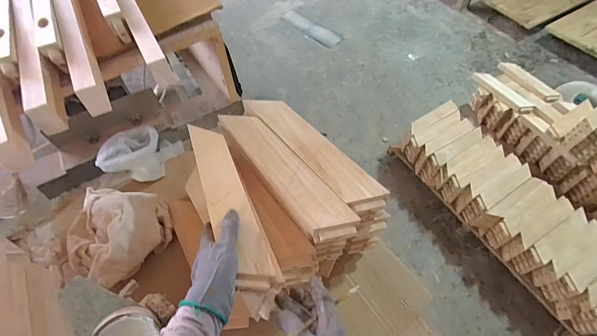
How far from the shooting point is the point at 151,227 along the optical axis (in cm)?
58.4

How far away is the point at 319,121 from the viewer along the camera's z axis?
170.6 cm

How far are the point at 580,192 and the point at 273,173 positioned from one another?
1.43 metres

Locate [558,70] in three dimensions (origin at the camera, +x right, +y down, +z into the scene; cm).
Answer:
(158.8, -59.9, 192.0)

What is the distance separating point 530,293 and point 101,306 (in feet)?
4.48

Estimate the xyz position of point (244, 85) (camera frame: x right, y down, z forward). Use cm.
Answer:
(-30.8, -47.0, 180.1)

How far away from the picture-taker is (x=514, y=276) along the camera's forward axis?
3.897 feet

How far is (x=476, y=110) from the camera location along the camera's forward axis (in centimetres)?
155.7

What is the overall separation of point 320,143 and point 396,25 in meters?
1.96

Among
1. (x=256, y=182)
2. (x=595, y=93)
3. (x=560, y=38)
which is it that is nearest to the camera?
(x=256, y=182)

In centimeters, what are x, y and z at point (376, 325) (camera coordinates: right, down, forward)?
(13.4, 27.3, 54.4)

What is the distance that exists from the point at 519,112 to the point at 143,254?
5.144ft

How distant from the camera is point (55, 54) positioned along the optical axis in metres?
0.48

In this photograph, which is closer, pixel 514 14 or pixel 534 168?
pixel 534 168

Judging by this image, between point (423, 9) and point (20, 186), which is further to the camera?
point (423, 9)

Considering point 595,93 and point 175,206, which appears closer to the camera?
point 175,206

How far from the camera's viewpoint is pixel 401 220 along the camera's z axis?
4.529 ft

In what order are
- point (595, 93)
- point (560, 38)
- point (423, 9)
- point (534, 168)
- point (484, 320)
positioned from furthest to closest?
1. point (423, 9)
2. point (560, 38)
3. point (595, 93)
4. point (534, 168)
5. point (484, 320)

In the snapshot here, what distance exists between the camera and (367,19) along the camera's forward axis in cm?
218.2

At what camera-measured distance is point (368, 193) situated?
47.3 cm

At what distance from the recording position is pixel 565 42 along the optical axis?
1909mm

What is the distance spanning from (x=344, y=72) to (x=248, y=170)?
1479mm

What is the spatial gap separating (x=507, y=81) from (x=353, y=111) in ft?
2.48
